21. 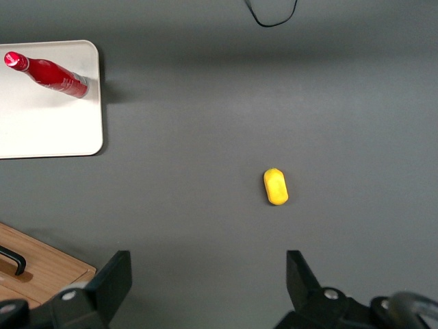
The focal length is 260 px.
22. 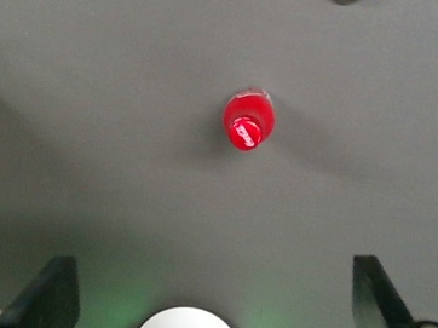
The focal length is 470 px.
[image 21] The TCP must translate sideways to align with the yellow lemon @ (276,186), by 12.4 centimetres to the right.
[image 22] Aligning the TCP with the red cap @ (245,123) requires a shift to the right.
